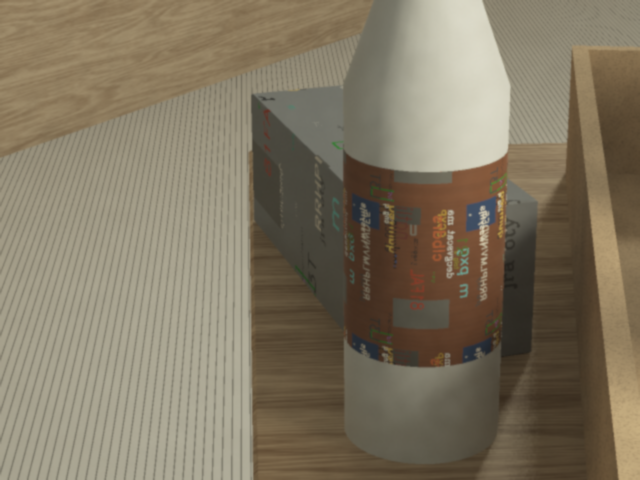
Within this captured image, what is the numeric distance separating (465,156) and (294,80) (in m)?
3.720

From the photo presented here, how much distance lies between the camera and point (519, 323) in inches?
25.95

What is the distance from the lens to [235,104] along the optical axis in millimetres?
4016

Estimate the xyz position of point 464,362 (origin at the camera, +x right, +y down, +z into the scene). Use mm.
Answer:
(53, 45, 566)

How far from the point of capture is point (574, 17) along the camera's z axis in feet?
16.118

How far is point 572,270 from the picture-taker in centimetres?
75.3

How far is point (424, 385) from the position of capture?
0.566m

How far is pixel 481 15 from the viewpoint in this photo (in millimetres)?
538

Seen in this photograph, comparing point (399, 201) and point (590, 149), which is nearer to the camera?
point (399, 201)

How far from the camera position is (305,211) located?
0.724 meters

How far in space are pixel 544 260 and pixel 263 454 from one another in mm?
236

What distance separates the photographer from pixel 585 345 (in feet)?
2.001

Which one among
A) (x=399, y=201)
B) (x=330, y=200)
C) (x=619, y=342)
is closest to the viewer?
(x=619, y=342)

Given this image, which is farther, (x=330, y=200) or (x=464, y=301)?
(x=330, y=200)

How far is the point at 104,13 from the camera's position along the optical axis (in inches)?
149.60

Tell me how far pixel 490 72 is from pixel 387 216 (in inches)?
2.43

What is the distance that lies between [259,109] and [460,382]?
0.851ft

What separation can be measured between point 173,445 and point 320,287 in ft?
5.349

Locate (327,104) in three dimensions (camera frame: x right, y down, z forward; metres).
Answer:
(0.004, -0.068, 0.776)

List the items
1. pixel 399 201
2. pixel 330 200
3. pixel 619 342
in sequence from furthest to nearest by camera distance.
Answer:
1. pixel 330 200
2. pixel 399 201
3. pixel 619 342

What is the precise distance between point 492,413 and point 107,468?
1.718m

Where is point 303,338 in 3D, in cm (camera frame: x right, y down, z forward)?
(-0.7, 4.4, 68.3)

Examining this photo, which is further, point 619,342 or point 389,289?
point 389,289
